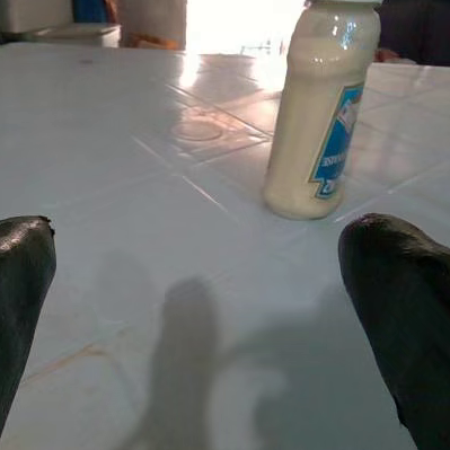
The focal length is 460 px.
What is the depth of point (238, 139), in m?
0.411
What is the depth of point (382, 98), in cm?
55.1
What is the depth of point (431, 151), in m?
0.399
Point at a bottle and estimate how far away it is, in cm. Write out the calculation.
Location: (336, 36)
Edges: (287, 77), (361, 94)
Size in pixels = sqrt((361 - 287)^2 + (94 - 77)^2) = 76 px
Real size ≈ 4.0 cm
Depth = focal length * real size / size in pixels = 460 * 4.0 / 76 = 24.2 cm
